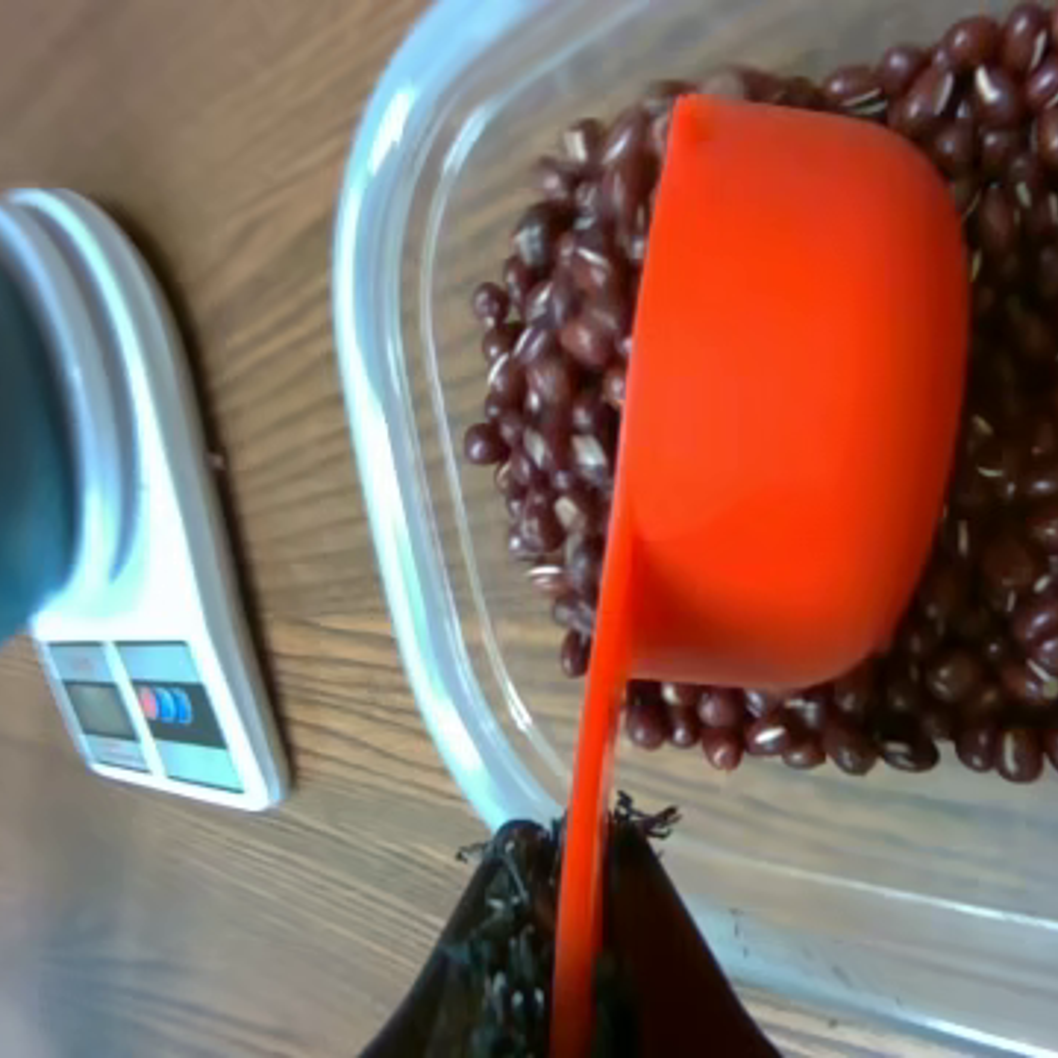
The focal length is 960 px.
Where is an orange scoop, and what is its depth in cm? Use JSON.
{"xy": [800, 318], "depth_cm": 9.0}
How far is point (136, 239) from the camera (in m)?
0.322
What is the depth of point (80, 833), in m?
0.480
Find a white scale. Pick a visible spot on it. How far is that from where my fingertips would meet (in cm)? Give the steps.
Where the fingertips would meet: at (593, 874), depth ≈ 9.5 cm
White scale: at (142, 633), depth ≈ 32.6 cm
Ahead = object depth - fingertip depth = 32.6 - 9.5 = 23.1 cm
Right of the fingertips ≈ -15.5 cm
Down from the fingertips ≈ 0.3 cm
Total distance = √(ahead² + right² + down²) = √(23.1² + (-15.5)² + 0.3²) = 27.8 cm
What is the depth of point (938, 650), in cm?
12.1
